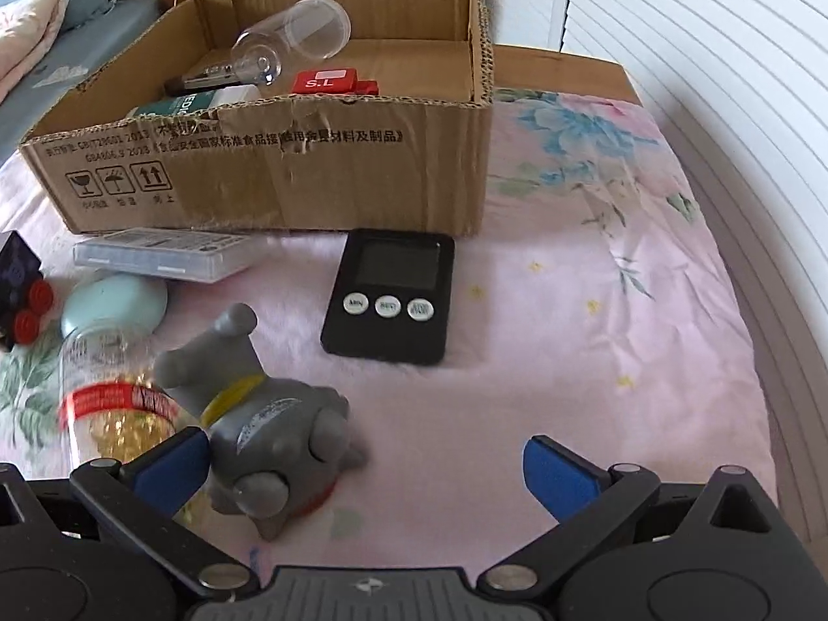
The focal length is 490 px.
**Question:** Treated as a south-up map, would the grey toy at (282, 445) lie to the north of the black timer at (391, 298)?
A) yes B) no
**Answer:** A)

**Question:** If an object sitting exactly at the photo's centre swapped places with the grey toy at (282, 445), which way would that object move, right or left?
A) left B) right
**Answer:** A)

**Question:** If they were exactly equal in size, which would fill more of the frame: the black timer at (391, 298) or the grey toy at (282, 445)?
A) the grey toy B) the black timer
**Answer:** A)

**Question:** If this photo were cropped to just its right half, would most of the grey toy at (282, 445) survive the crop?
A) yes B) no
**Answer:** B)

